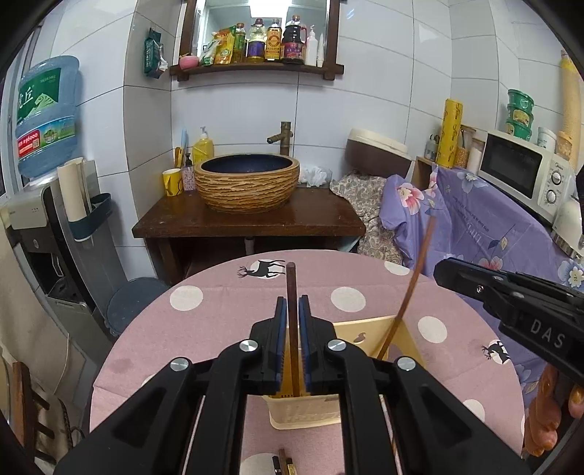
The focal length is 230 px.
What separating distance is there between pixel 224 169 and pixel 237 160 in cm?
7.3

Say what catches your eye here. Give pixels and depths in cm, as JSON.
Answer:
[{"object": "cream utensil basket", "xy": [303, 413], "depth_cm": 16.3}, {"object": "woven-look basin", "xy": [246, 183], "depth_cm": 62.3}]

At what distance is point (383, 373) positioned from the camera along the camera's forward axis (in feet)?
0.216

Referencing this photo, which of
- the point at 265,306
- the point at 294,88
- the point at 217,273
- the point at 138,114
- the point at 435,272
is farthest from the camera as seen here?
the point at 294,88

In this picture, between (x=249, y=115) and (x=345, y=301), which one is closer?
(x=345, y=301)

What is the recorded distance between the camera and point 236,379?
0.061 meters

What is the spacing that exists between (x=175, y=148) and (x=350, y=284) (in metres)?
0.984

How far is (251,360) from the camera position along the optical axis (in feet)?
0.237

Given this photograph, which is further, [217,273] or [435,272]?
[217,273]

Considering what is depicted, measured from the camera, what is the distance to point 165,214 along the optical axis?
70.7 cm

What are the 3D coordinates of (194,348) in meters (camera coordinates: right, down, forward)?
(-0.158, 0.167, 0.310)

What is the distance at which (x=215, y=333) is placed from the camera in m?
0.343

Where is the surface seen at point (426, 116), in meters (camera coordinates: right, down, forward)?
(0.737, -0.711, 0.921)

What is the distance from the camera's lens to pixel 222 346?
321 mm

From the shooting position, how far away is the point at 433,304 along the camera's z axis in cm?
41.4

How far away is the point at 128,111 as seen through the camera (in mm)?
484

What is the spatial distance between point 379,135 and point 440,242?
0.508 metres

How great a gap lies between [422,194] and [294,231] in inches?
18.72
